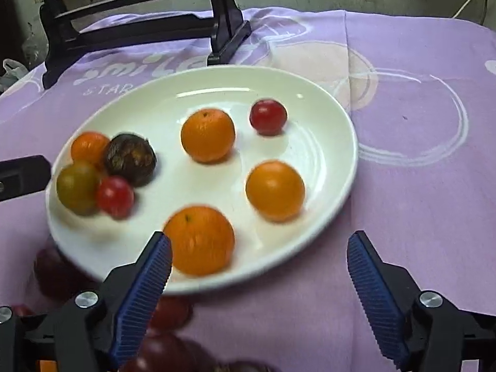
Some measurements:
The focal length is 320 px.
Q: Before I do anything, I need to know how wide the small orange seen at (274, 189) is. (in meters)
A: I'd put it at 0.040 m.
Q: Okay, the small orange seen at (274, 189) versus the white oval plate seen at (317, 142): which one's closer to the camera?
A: The small orange.
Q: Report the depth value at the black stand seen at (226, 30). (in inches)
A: It's 16.2 in away.
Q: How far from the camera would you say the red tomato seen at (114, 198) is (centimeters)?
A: Approximately 21.5 cm.
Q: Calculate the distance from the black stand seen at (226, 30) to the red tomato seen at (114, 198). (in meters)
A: My estimate is 0.288 m.
